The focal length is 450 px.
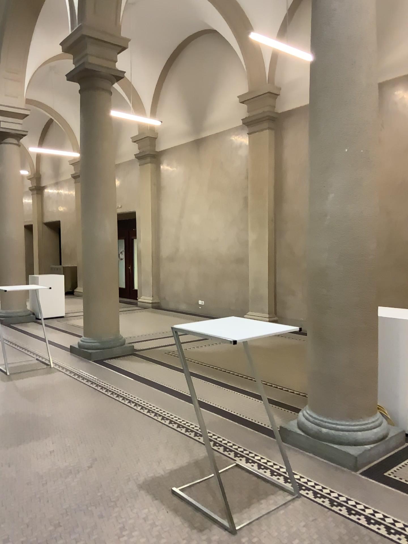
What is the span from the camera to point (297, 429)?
362 centimetres

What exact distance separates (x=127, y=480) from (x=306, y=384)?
160 centimetres

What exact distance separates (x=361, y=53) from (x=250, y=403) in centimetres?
329

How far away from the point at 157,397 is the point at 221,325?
2.16 m

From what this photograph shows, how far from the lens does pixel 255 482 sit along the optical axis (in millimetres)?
3029

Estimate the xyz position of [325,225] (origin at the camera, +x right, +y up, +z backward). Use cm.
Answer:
(93, 31, -345)

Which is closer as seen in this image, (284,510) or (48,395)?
(284,510)

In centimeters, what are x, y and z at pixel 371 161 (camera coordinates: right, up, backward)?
(128, 79, -343)

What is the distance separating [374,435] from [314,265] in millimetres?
1350

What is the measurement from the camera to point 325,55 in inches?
136

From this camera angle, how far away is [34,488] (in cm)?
302

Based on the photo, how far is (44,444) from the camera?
3689 millimetres

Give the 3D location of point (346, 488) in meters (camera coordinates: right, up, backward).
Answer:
(0.94, -1.47, -2.98)

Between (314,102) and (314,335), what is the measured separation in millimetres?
1833

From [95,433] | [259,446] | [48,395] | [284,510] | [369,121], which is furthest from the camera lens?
[48,395]

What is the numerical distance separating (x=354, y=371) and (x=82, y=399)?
2.79 meters

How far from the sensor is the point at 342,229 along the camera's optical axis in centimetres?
338

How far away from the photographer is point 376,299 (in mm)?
3490

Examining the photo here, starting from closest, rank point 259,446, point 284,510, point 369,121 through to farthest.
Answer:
point 284,510, point 369,121, point 259,446

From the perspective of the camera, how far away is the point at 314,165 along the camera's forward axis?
3.55 meters

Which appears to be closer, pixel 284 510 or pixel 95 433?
pixel 284 510

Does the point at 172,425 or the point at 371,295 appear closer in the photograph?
the point at 371,295

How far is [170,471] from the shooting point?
3.23 m
